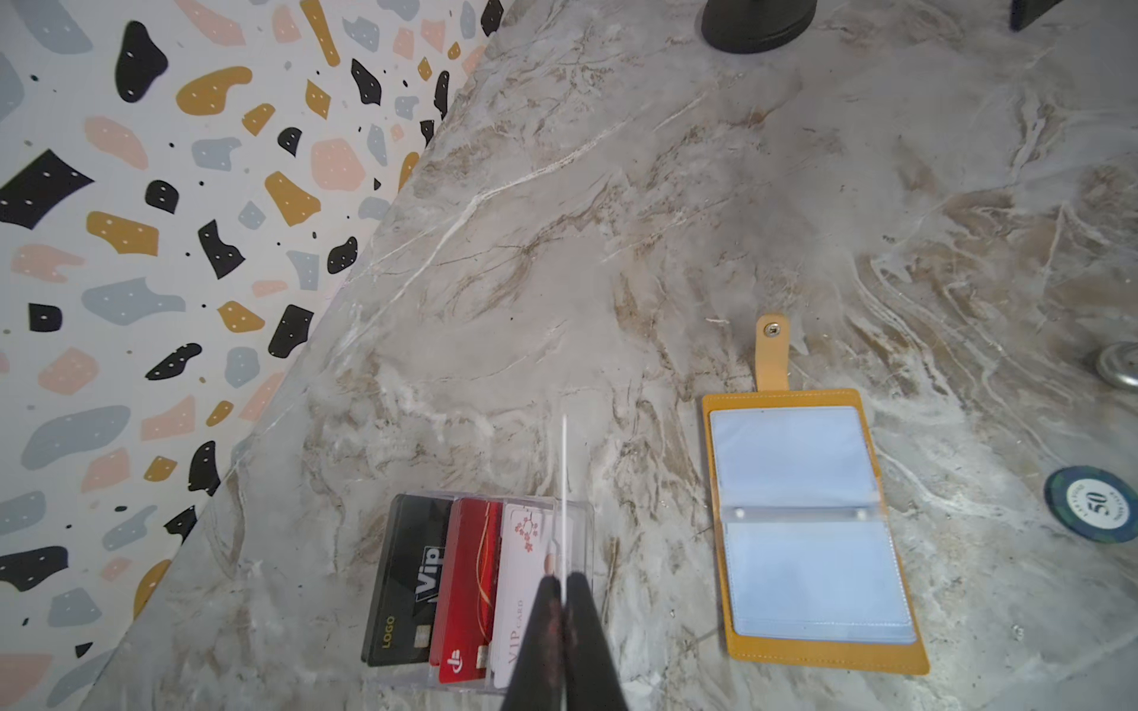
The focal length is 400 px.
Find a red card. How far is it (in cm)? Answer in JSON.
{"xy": [472, 583], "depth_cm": 24.8}
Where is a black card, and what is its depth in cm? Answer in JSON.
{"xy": [405, 598], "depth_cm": 24.4}
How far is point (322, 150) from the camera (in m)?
0.419
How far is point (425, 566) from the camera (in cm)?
25.4
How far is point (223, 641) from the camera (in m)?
0.327
